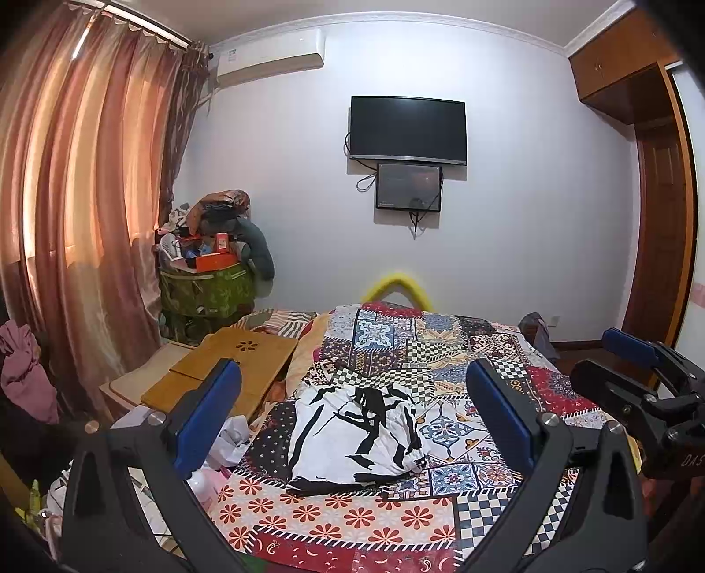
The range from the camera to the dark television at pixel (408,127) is 57 inches.
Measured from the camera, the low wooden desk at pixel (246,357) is 32 inches away.
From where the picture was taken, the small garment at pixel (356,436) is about 17 inches away.
